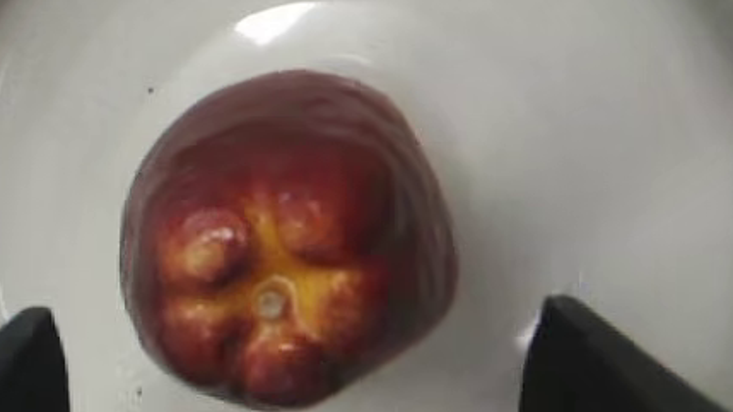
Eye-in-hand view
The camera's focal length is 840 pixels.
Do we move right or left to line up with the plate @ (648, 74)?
right
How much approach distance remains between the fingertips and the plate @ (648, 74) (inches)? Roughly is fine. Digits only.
4
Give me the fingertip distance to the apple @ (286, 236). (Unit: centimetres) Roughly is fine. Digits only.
3
